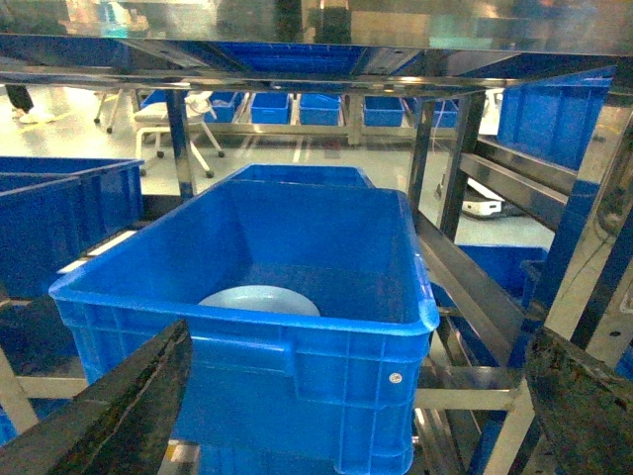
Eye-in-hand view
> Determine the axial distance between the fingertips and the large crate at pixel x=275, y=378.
Approx. 14.6 centimetres
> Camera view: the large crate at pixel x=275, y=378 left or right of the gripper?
Left
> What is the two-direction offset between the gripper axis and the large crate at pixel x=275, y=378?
5.0 centimetres left; 18.2 centimetres down
